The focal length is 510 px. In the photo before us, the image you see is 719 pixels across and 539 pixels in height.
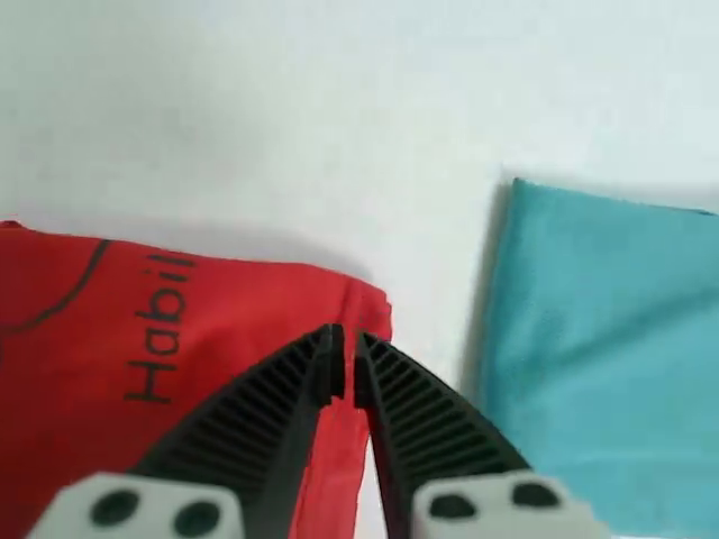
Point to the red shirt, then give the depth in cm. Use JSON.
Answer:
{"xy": [170, 359], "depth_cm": 19.0}

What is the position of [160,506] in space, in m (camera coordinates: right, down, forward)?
(-0.029, 0.033, 0.071)

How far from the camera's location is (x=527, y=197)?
0.20m

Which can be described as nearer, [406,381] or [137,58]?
[406,381]

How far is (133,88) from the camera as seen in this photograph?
0.21 m

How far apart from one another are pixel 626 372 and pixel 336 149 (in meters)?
0.15

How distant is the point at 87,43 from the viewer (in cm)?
20.5

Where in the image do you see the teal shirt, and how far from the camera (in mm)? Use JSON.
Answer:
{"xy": [607, 347], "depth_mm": 201}

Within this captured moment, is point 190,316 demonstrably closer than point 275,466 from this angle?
No

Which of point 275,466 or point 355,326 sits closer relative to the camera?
point 275,466

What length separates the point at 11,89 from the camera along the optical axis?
20.4 centimetres

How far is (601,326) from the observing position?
0.660 feet

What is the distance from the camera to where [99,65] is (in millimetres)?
205

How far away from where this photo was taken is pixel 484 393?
210mm

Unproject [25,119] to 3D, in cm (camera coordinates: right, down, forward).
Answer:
(-14.0, -6.1, 20.5)

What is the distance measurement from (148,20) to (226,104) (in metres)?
0.04

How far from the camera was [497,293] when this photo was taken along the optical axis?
20.9 centimetres

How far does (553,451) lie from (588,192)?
0.355 ft

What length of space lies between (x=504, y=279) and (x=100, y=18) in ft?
0.64
